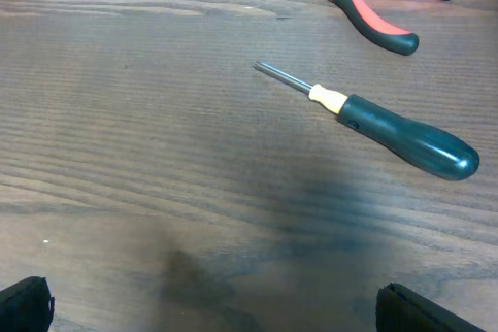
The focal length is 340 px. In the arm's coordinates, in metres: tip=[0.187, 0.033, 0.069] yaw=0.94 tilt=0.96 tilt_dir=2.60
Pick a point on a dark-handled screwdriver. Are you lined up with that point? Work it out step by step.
Dark-handled screwdriver: at (423, 143)
Spot straight below the gripper: (234, 327)
Error right in the image ≈ 0.106 m
Error up in the image ≈ 0.089 m
Image right, in the arm's axes = (cos(yaw), sin(yaw)) = (cos(0.94), sin(0.94)) = (0.590, 0.808)
Image up, in the arm's axes = (-sin(yaw), cos(yaw)) = (-0.808, 0.590)
Move = error right × image right + error up × image up = 0.106 × (0.590, 0.808) + 0.089 × (-0.808, 0.590) = (-0.009, 0.138) m
Goal = tip + move = (0.187, 0.033) + (-0.009, 0.138) = (0.178, 0.171) m
Length of the move = √((-0.009)² + 0.138²) = 0.138 m
Lined up (within 0.02 m)? 0.138 ≥ 0.02, so no
